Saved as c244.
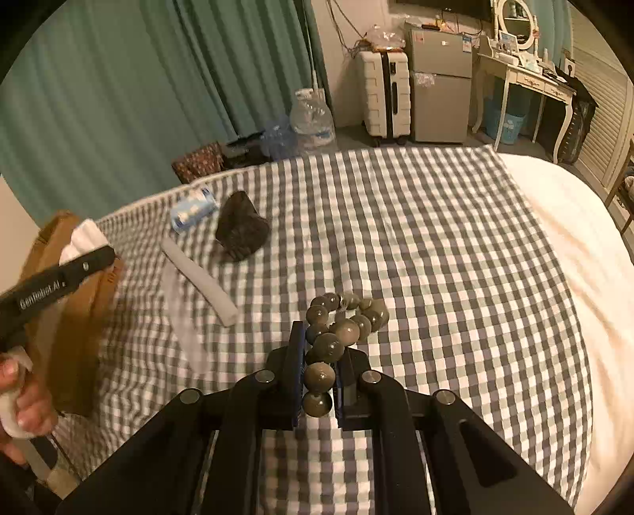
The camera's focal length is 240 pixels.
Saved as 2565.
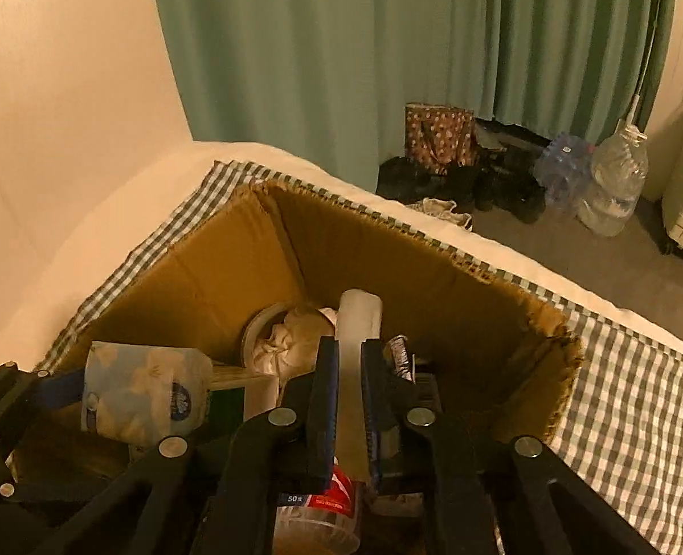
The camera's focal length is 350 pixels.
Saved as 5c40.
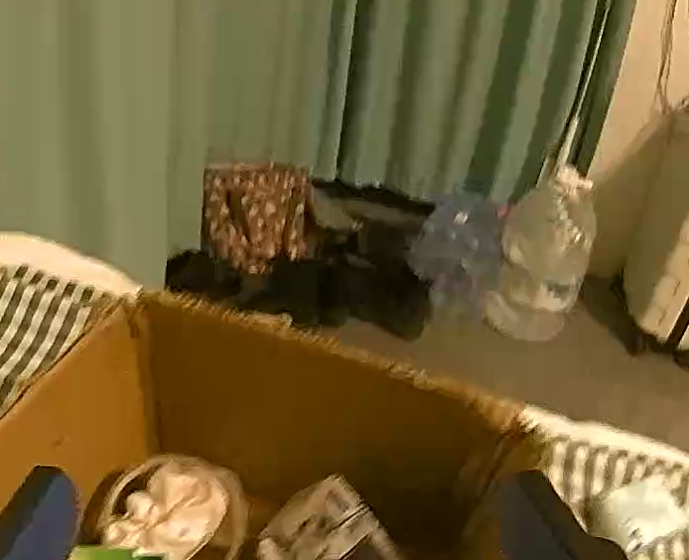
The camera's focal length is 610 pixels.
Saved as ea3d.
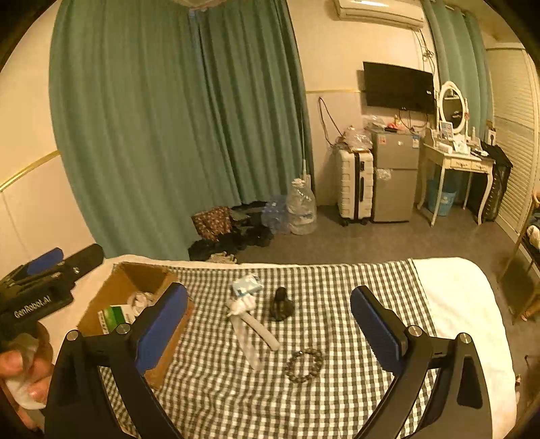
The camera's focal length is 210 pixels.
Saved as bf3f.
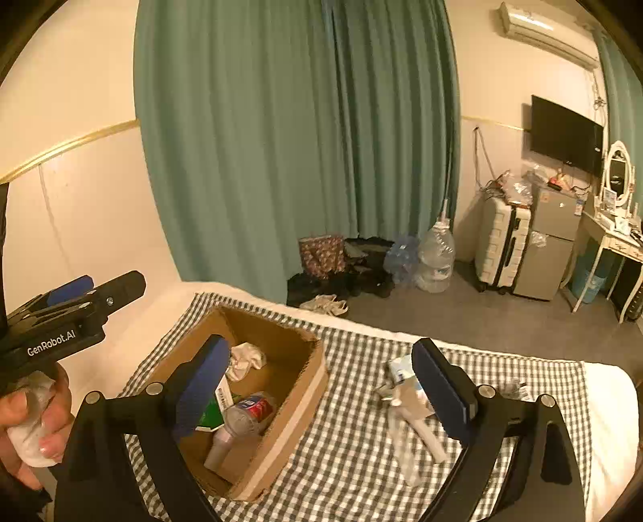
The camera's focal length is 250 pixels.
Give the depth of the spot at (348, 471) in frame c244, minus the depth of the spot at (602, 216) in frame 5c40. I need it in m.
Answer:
-1.744
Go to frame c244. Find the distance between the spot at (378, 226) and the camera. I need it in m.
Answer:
0.254
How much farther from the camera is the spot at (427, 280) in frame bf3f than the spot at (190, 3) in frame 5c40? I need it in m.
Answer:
0.430
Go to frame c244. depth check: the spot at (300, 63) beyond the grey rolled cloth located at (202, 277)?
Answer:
yep
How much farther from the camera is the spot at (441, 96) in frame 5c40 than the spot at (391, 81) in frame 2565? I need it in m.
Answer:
0.893
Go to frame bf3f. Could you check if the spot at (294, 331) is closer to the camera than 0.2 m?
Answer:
nope
